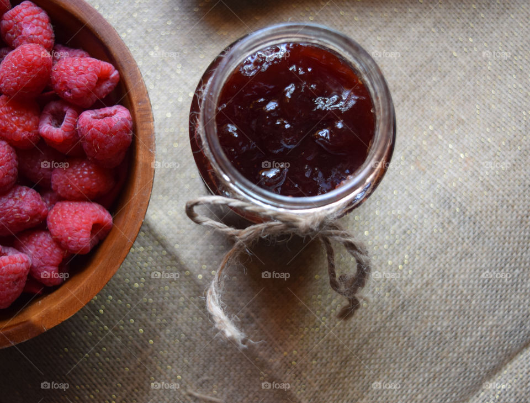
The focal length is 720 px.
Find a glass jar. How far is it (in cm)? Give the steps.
Position in the image: (255, 194)
Endpoints: (189, 124), (395, 124)
Size in the image = 395 − 189 = 206 px
Physical size ≈ 7.2 cm
Depth = focal length × physical size ÷ size in the image = 720 × 7.2 ÷ 206 = 25.2 cm
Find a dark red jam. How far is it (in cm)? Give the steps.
Position in the image: (295, 119)
Endpoints: (221, 90), (368, 149)
Size in the image = √((368 − 221)² + (149 − 90)²) = 158 px
Physical size ≈ 5.5 cm
Depth = focal length × physical size ÷ size in the image = 720 × 5.5 ÷ 158 = 25.1 cm
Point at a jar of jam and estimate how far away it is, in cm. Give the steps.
Position in the image: (293, 121)
Endpoints: (189, 116), (395, 126)
Size in the image = √((395 − 189)² + (126 − 116)²) = 206 px
Physical size ≈ 7.2 cm
Depth = focal length × physical size ÷ size in the image = 720 × 7.2 ÷ 206 = 25.2 cm
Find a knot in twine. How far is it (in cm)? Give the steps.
Position in the image: (274, 231)
Endpoints: (187, 216), (368, 259)
Size in the image = √((368 − 187)² + (259 − 216)²) = 186 px
Physical size ≈ 6.5 cm
Depth = focal length × physical size ÷ size in the image = 720 × 6.5 ÷ 186 = 25.2 cm
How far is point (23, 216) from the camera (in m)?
0.244
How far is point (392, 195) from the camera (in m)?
0.301
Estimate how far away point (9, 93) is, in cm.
24.2
